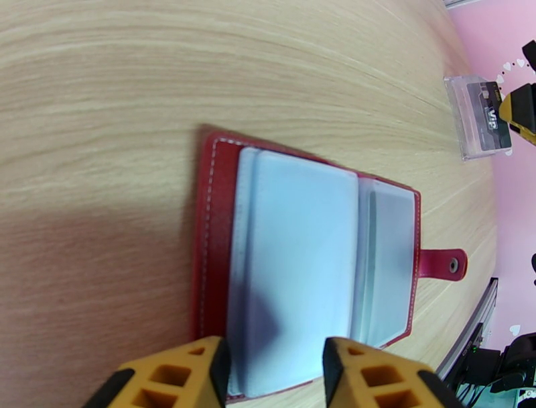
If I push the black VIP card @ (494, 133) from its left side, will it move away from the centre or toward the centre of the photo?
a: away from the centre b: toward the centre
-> a
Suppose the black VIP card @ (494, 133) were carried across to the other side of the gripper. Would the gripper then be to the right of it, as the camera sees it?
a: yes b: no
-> a
